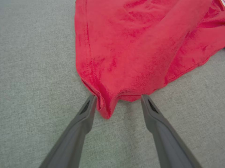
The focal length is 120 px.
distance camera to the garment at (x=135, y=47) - 0.138 m
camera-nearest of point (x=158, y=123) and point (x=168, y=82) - Point (x=158, y=123)
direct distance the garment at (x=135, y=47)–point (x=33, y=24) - 0.159 m
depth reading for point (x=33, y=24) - 0.174 m
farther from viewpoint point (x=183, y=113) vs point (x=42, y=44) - Point (x=42, y=44)
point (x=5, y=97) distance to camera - 0.119 m
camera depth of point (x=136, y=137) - 0.112 m
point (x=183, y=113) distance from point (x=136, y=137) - 0.061 m
